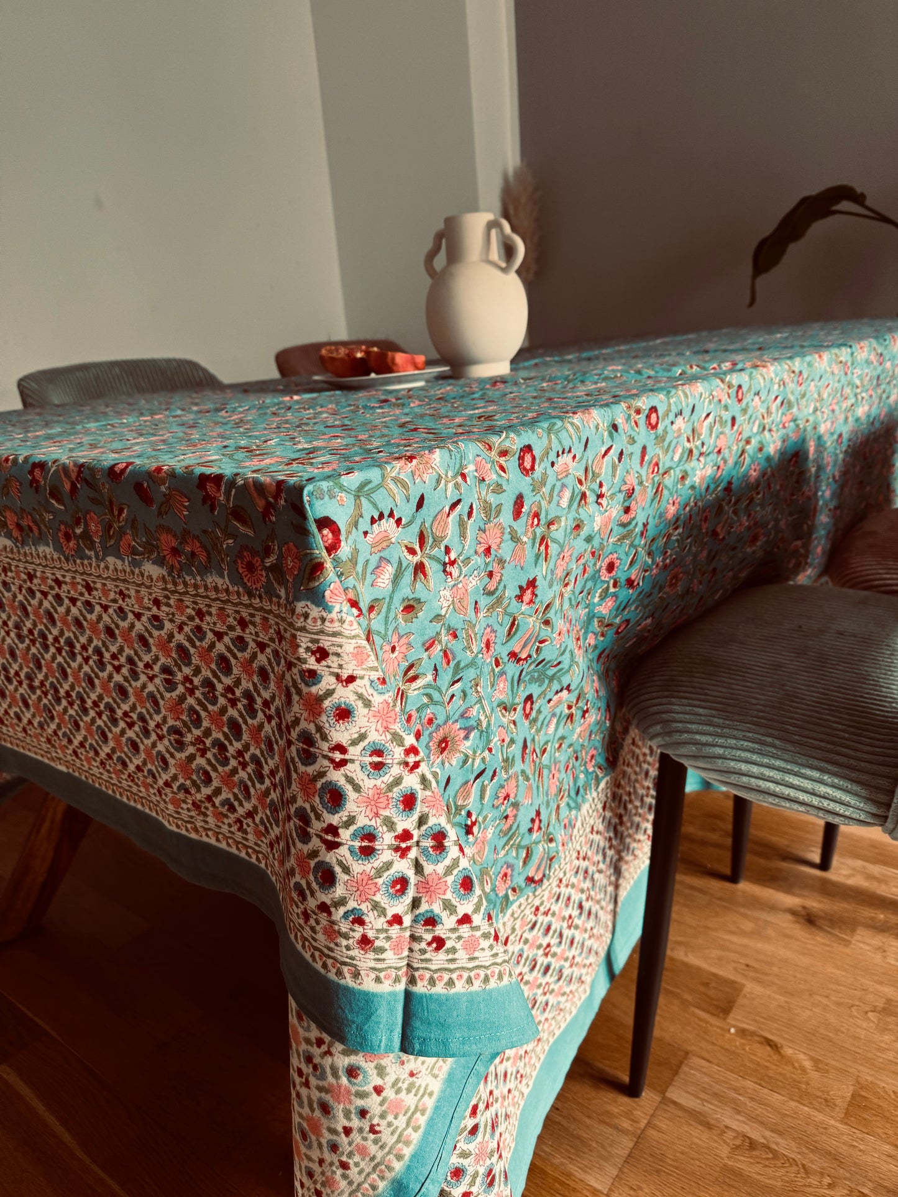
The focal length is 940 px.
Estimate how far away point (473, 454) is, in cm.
74.0
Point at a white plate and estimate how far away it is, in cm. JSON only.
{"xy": [382, 379], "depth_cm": 132.5}
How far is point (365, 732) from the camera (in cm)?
67.1
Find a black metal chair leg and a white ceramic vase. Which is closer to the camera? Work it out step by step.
Black metal chair leg: pixel (657, 914), depth ≈ 112.8 cm
White ceramic vase: pixel (475, 295), depth ≈ 124.5 cm
Compare the depths: 112.8 < 124.5
Closer: black metal chair leg
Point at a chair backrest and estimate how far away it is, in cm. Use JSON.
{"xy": [112, 379], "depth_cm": 202.3}
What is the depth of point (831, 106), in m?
2.635
